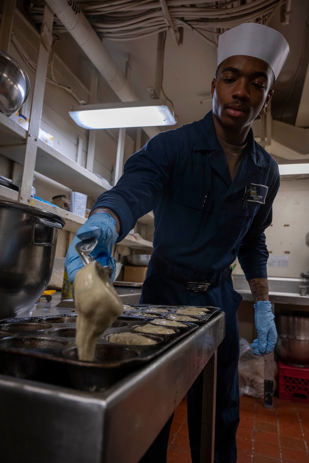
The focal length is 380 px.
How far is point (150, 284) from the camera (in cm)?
109.8
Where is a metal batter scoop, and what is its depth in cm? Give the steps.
Position in the image: (87, 250)
Edge pixels: (79, 241), (111, 276)
Apparent size = sqrt((111 - 79)**2 + (276 - 241)**2) = 47 px
Physical size ~ 7.1 cm
Distance from the camera = focal length * physical size / apparent size = 380 * 7.1 / 47 = 57.4 cm
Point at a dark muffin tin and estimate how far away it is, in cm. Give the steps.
Position in the image: (170, 311)
Edge pixels: (0, 327), (220, 309)
Apparent size = sqrt((220 - 0)**2 + (327 - 309)**2) = 221 px
Physical size ~ 51.4 cm
Distance from the camera = focal length * physical size / apparent size = 380 * 51.4 / 221 = 88.4 cm
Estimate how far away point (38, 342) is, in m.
0.550
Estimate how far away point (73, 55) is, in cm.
209.3
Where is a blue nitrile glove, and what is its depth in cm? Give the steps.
Position in the image: (101, 249)
Edge pixels: (69, 280), (112, 217)
Apparent size = sqrt((112 - 69)**2 + (280 - 217)**2) = 76 px
Physical size ~ 12.3 cm
Distance from the camera = focal length * physical size / apparent size = 380 * 12.3 / 76 = 61.5 cm
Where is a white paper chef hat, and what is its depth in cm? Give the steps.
Position in the image: (255, 45)
Edge pixels: (218, 38), (289, 51)
Apparent size = sqrt((289 - 218)**2 + (51 - 38)**2) = 72 px
Physical size ~ 21.0 cm
Distance from the camera = focal length * physical size / apparent size = 380 * 21.0 / 72 = 110.8 cm
